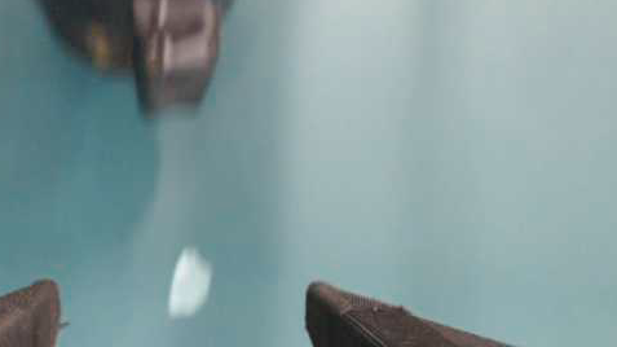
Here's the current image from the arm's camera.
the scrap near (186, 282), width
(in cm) I'd put it at 1.3 cm.
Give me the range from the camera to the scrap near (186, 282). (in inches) I'd say 10.4 in.
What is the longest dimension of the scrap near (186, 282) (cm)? 2.2 cm or so.
